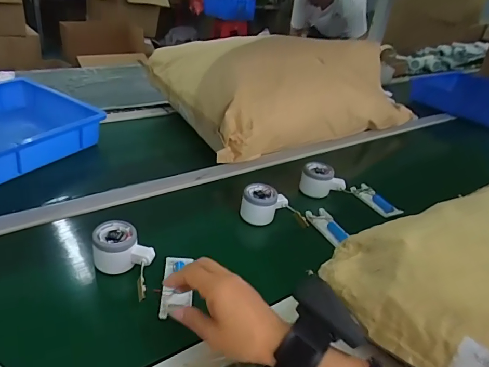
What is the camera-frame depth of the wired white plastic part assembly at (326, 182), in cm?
75.1
